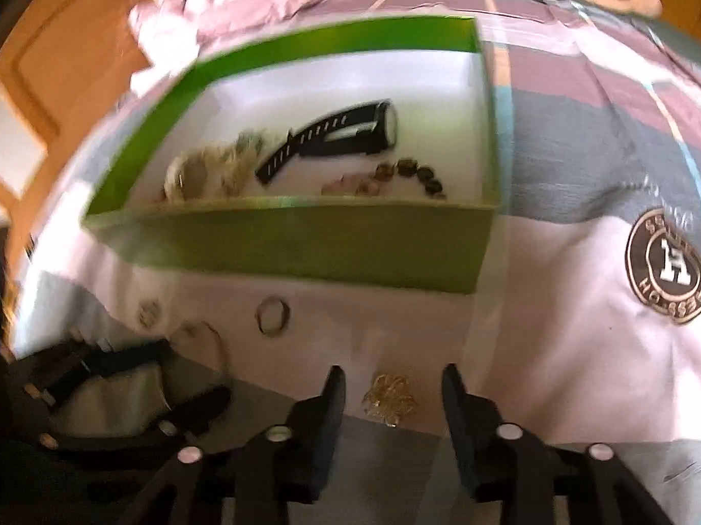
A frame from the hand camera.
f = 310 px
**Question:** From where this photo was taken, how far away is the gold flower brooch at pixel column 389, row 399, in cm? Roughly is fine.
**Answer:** 14 cm

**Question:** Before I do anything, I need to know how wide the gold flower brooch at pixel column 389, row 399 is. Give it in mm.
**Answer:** 24 mm

